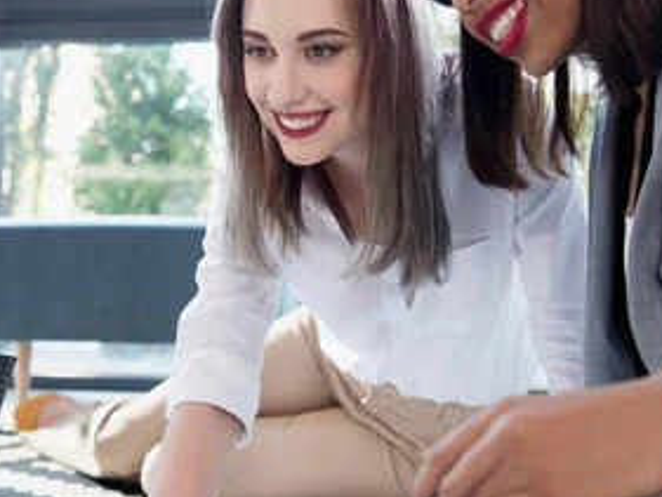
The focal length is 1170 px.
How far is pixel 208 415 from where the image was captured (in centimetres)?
132

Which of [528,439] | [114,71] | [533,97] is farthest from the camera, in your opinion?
[114,71]

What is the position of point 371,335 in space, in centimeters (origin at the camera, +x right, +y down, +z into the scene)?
(6, 13, 176)

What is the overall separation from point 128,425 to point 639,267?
4.66 ft

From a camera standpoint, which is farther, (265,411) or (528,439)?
(265,411)

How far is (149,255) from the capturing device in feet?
8.90

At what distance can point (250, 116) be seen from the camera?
1564 millimetres

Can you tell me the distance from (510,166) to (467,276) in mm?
309

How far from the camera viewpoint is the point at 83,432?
2296mm

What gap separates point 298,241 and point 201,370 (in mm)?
282

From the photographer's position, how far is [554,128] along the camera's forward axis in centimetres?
138

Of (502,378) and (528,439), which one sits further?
(502,378)

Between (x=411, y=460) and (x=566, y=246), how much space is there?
0.52 metres

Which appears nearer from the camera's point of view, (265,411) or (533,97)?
(533,97)

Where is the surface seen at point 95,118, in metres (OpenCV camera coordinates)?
(-0.72, -0.39, 3.55)

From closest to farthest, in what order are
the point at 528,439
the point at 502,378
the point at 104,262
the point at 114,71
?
the point at 528,439 < the point at 502,378 < the point at 104,262 < the point at 114,71

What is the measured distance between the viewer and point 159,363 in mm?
3412

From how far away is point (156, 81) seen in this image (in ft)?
11.5

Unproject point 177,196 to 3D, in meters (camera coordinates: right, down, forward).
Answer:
(-0.46, -0.16, 3.52)

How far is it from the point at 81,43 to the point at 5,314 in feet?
3.53

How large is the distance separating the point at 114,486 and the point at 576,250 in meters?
1.03

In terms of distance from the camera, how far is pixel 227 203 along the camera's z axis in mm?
1555

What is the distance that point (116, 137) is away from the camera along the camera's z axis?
3533mm
